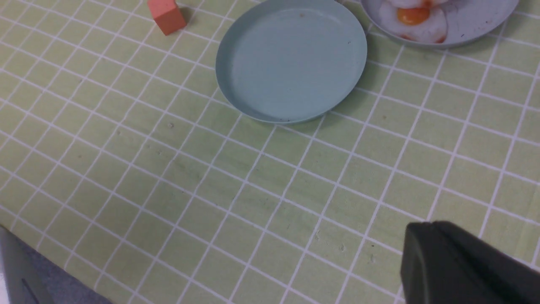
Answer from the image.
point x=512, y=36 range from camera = 44 cm.
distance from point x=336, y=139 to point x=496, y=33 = 22 cm.
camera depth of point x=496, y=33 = 45 cm.
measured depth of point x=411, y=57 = 46 cm.
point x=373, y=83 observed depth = 46 cm.
